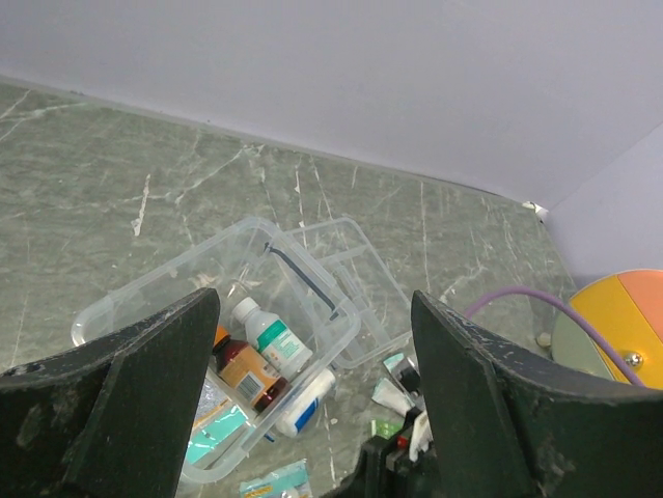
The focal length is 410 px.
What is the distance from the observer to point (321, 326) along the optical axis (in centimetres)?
51.3

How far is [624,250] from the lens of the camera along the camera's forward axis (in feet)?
2.681

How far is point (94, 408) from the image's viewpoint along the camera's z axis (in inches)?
3.03

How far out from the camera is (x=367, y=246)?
65.1cm

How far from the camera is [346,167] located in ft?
2.439

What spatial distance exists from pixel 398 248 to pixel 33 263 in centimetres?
49.9

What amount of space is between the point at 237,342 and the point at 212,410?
72 millimetres

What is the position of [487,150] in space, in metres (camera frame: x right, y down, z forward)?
(0.311, -0.196, 0.810)

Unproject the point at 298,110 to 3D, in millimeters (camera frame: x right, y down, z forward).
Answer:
(-55, -231, 677)

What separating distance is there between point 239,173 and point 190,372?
530 mm

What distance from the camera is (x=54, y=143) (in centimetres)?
52.1

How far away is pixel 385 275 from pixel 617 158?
61.4cm

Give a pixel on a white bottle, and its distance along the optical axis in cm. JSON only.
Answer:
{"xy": [271, 337], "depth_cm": 44.6}

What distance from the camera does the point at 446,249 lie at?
2.396 feet

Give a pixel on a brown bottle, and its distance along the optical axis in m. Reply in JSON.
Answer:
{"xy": [248, 376], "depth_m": 0.411}

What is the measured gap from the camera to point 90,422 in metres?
0.075

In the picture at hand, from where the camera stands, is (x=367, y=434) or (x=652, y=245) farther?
(x=652, y=245)

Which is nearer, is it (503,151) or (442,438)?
(442,438)

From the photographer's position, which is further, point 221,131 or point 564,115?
point 564,115
